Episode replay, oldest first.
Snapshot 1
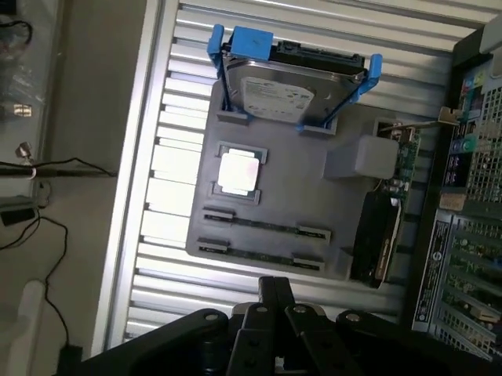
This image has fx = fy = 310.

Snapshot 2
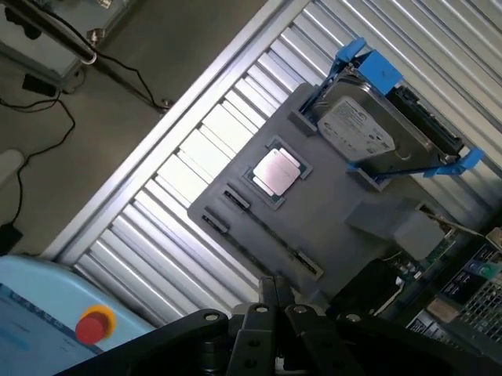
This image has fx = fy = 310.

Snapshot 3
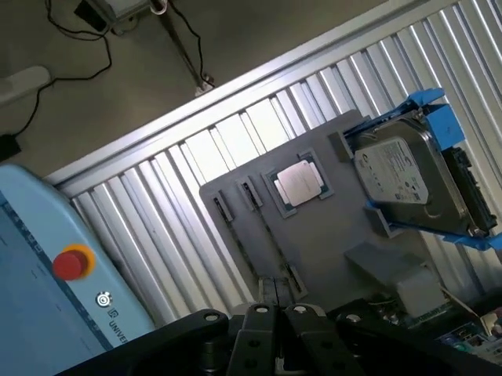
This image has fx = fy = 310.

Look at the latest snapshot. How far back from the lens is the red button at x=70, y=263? 0.302 m.
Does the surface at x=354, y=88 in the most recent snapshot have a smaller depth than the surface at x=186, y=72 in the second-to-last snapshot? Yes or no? Yes.
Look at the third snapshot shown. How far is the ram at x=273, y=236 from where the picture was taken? 0.354 m.
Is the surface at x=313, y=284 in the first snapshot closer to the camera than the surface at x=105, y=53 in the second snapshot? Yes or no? Yes.
